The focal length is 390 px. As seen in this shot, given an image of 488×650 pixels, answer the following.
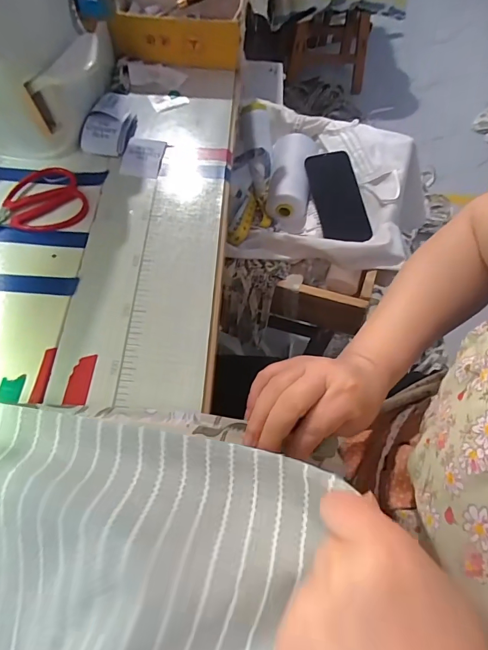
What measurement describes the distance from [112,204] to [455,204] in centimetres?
135.2

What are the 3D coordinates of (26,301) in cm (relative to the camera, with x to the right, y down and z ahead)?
(-18.1, -2.0, 33.0)

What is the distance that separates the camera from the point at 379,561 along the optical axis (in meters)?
0.160

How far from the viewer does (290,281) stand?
23.80 inches

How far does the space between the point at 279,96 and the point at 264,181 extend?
2.009ft

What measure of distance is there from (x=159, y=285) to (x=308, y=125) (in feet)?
1.863

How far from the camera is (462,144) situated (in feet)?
5.202

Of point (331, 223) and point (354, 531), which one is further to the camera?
point (331, 223)

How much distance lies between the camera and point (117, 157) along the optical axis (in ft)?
1.292

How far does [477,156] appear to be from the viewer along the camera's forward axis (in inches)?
62.51

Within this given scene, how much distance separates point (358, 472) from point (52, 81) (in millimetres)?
462

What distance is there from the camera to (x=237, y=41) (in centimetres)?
42.8

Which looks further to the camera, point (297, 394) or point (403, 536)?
point (297, 394)

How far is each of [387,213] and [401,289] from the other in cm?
32.8

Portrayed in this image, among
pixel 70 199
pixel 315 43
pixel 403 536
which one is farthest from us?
pixel 315 43

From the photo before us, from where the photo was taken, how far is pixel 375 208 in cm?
64.7

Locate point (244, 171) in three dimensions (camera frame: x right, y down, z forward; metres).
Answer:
(0.000, -0.289, 0.730)

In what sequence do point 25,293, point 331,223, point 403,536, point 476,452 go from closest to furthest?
1. point 403,536
2. point 476,452
3. point 25,293
4. point 331,223

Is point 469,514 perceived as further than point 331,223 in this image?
No

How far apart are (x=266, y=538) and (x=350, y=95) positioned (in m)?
1.848

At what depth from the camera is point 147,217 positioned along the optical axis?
0.368 meters

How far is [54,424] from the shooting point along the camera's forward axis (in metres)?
0.266

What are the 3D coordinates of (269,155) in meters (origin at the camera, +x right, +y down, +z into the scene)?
(0.046, -0.310, 0.709)
